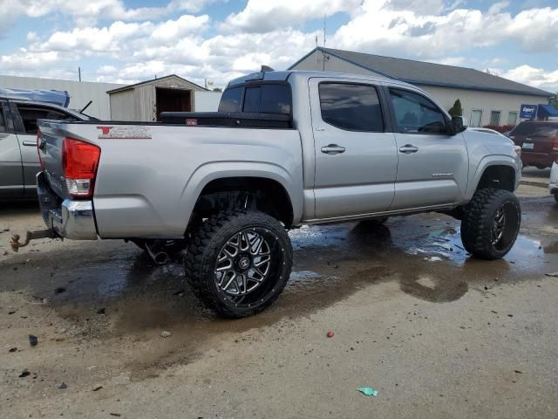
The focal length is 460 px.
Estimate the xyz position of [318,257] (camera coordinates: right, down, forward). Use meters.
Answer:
(0.46, 0.56, 5.26)

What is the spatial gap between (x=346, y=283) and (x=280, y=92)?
193 cm

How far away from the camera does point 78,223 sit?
2984mm

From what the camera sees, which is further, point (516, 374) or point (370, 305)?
point (370, 305)

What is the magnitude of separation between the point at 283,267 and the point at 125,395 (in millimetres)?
1539

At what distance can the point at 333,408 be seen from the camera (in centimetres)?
252

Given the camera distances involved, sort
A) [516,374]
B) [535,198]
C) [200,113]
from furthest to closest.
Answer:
[535,198] → [200,113] → [516,374]

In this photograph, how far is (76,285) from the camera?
167 inches

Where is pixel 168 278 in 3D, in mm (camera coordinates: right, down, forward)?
(-1082, 680, 4469)

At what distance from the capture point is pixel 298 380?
2.79 meters

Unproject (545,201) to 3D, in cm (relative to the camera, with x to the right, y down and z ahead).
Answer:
(557, -17, 952)

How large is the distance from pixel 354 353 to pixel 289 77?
7.72ft

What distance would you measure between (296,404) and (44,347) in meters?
1.81

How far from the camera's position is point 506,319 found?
3717 millimetres

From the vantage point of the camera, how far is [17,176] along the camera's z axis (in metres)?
6.54

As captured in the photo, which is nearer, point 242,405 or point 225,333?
point 242,405

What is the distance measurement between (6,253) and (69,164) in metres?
2.85

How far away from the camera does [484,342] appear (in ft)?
10.8

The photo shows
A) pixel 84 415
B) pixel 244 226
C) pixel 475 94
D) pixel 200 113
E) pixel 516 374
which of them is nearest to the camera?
pixel 84 415

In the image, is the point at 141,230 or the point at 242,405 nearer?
the point at 242,405

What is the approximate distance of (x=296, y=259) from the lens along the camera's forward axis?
518cm

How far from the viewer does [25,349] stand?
3107 mm

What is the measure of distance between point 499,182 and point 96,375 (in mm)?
4911
